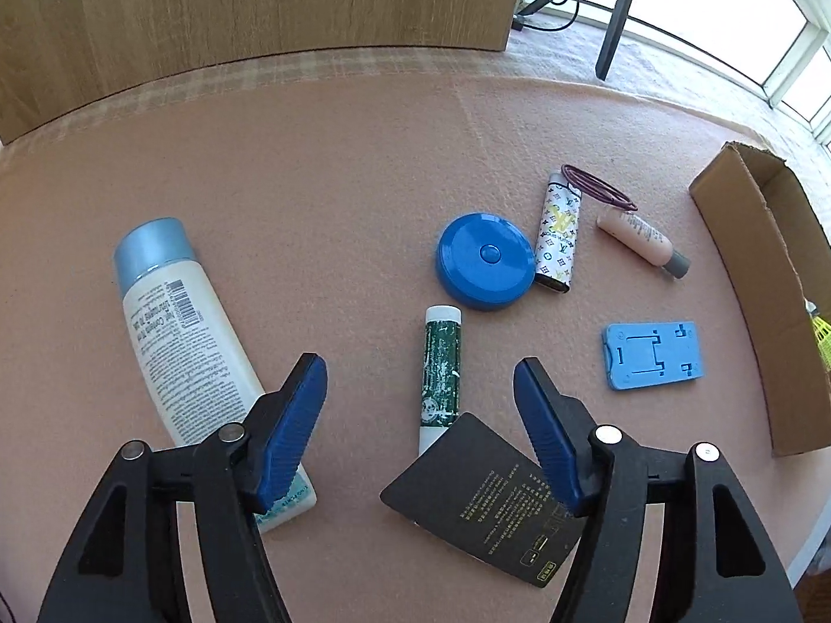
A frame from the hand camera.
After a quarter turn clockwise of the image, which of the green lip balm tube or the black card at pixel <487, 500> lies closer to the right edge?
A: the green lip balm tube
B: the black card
A
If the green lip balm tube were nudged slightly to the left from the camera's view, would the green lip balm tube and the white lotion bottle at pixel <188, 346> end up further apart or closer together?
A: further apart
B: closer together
B
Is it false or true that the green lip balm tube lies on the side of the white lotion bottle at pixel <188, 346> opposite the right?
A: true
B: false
B
